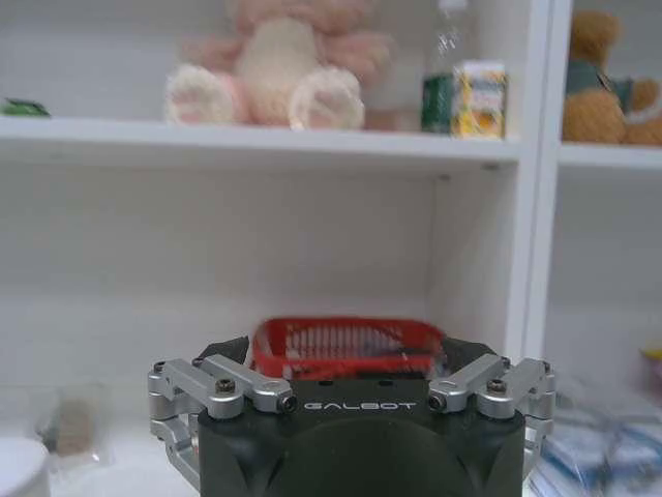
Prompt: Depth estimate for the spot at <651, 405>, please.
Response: 0.526 meters

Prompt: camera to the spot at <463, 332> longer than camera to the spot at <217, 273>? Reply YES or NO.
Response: NO

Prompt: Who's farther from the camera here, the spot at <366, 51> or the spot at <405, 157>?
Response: the spot at <366, 51>

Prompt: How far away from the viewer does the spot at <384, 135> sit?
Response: 0.363 meters

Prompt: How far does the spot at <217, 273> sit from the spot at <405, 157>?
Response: 0.341 meters

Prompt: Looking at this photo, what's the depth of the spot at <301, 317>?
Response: 0.609 meters

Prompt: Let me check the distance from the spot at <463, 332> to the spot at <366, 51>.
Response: 0.346 meters

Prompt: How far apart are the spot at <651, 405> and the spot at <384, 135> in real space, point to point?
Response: 0.511 meters

